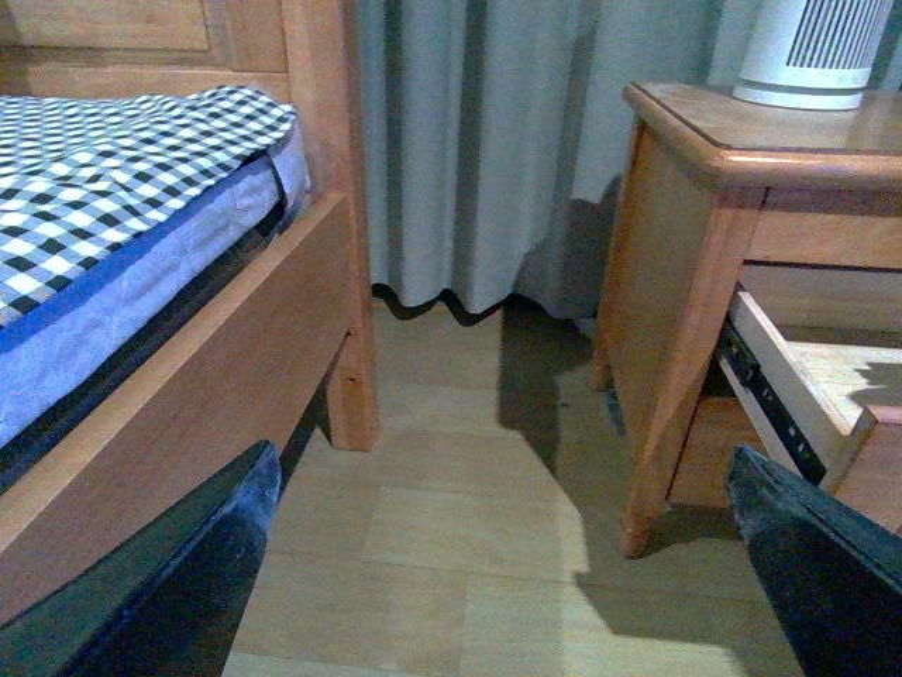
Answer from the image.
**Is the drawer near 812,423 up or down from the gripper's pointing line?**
Go down.

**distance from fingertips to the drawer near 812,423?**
That's about 32.8 cm.

